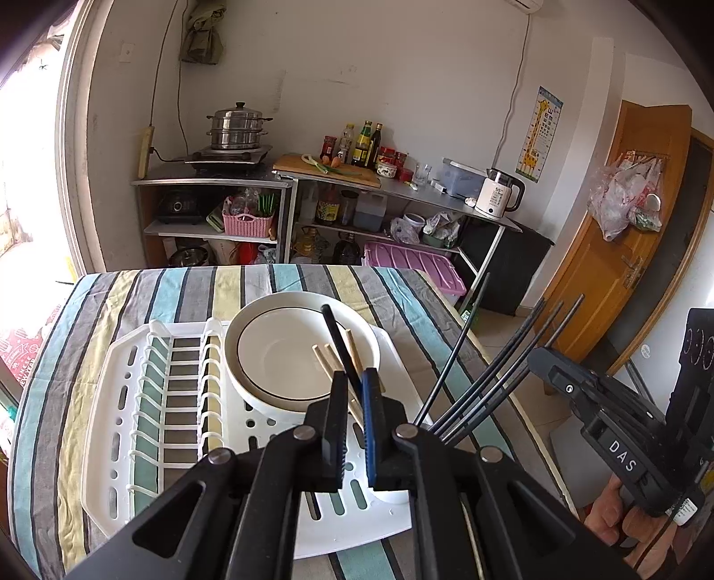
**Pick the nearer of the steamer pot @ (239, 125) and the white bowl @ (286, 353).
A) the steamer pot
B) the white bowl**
B) the white bowl

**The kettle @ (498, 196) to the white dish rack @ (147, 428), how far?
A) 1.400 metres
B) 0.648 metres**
A) 1.400 metres

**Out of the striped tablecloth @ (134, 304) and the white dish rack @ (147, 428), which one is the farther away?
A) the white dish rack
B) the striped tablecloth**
B) the striped tablecloth

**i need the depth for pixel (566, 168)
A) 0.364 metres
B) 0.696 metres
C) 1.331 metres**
C) 1.331 metres

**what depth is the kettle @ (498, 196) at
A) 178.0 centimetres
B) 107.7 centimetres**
B) 107.7 centimetres

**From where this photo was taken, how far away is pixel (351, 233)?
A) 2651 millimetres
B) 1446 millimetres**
B) 1446 millimetres

